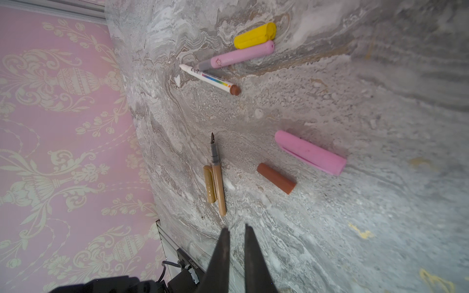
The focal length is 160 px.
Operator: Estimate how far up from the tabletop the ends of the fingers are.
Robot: 0.088 m
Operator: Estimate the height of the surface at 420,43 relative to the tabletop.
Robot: 0.000 m
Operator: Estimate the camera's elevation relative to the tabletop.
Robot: 0.138 m
